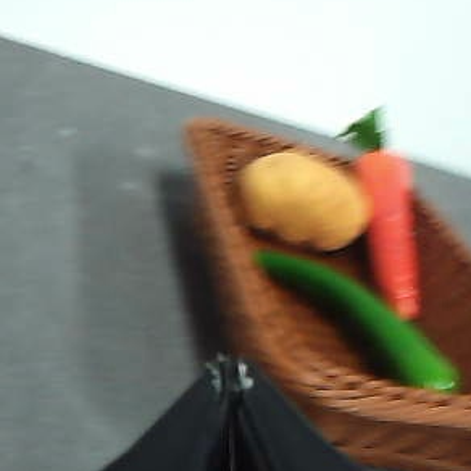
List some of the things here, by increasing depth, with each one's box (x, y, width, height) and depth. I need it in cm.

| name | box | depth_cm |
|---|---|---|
| green cucumber | [255, 250, 205, 142] | 38.2 |
| yellow potato | [239, 152, 132, 100] | 47.4 |
| red carrot | [342, 111, 77, 208] | 51.7 |

